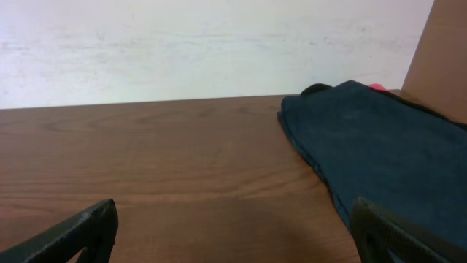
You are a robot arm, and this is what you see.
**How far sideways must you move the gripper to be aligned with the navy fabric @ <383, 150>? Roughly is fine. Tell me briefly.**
9 in to the right, roughly.

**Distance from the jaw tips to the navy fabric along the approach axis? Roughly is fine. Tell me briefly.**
10 in or so.

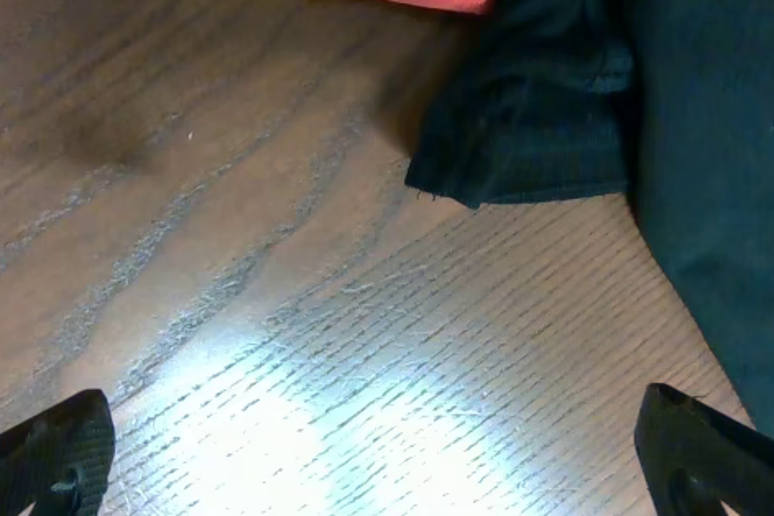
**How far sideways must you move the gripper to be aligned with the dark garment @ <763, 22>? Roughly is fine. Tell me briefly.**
4 in to the right, roughly.

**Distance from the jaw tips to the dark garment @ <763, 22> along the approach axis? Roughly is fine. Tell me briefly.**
3 in or so.

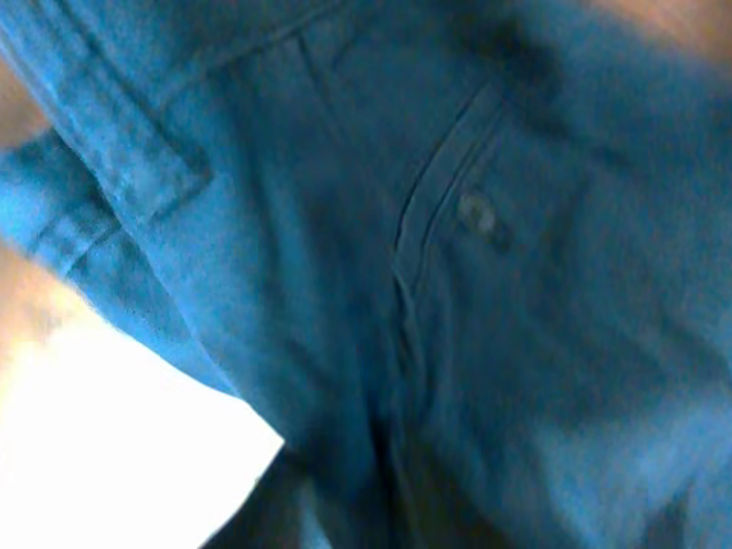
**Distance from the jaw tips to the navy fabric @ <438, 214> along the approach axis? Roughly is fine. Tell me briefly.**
6 in or so.

